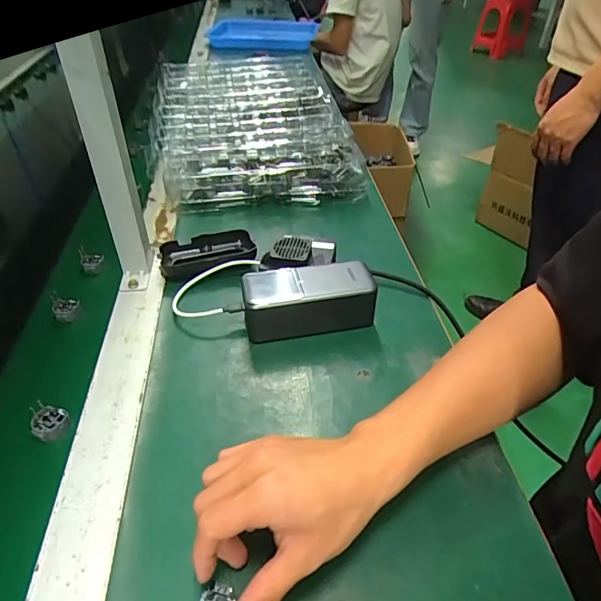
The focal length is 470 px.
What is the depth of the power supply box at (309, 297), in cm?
47.4
